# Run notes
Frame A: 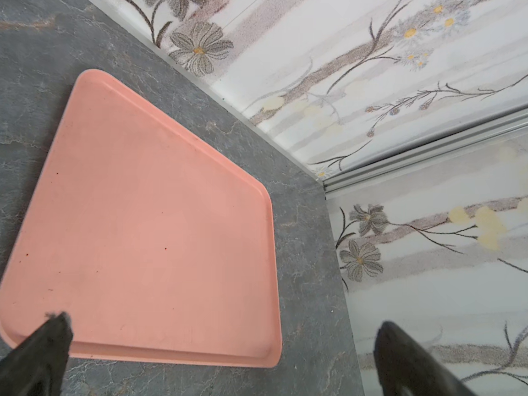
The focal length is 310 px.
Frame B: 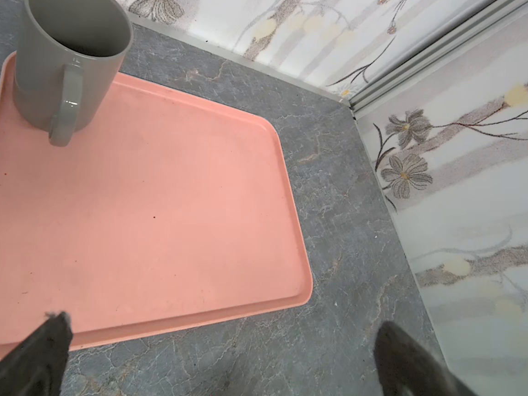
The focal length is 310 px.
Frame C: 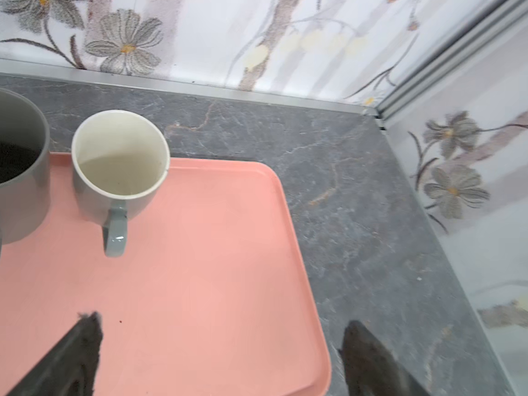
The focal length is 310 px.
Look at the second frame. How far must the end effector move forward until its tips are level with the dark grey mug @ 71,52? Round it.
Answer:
about 17 centimetres
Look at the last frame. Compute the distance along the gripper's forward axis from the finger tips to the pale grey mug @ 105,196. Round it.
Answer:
about 14 centimetres
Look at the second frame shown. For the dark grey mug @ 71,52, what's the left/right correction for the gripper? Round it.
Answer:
left: 11 centimetres
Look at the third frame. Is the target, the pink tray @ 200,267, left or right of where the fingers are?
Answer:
left
